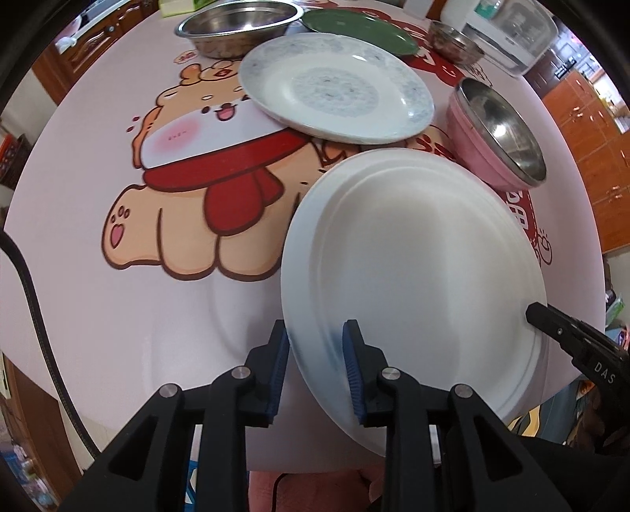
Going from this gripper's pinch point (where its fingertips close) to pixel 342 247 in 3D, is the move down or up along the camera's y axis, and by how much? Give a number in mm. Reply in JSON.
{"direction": "up", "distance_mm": 47}

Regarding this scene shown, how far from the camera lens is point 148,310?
0.136m

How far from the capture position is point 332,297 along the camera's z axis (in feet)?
0.430

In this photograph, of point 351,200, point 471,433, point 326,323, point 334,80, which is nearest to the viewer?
point 471,433

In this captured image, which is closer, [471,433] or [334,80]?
[471,433]

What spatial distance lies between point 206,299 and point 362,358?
10.5 cm

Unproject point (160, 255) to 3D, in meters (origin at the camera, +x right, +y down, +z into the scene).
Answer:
(-0.105, -0.008, 0.144)

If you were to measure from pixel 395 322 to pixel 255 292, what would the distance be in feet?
0.290

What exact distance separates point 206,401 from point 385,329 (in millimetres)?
105

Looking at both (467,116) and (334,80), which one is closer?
(467,116)

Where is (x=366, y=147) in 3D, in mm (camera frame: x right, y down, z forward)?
(44, -99, 180)

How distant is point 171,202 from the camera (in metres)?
0.151

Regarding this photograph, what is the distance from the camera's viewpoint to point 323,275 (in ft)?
0.428

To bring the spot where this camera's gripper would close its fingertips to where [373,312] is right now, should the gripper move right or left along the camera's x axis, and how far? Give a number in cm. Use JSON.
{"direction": "right", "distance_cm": 3.5}

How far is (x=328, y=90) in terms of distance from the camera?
18.2cm

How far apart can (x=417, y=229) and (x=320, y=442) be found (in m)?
0.163

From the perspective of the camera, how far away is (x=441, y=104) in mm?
214

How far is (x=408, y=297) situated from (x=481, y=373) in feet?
0.296

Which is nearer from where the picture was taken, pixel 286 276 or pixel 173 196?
pixel 286 276

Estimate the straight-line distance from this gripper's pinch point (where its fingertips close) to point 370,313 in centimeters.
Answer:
3.5

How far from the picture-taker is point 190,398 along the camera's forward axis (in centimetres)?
6.5

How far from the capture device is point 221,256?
0.149 meters

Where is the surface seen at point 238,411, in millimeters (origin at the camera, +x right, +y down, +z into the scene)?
(-22, 42, 60)

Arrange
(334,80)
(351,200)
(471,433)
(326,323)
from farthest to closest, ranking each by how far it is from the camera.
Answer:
(334,80) > (351,200) > (326,323) > (471,433)

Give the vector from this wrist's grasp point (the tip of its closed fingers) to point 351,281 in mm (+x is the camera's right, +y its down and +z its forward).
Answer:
(22, -26, 8)

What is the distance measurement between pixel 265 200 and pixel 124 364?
0.159 m

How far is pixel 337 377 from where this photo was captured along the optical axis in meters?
0.111
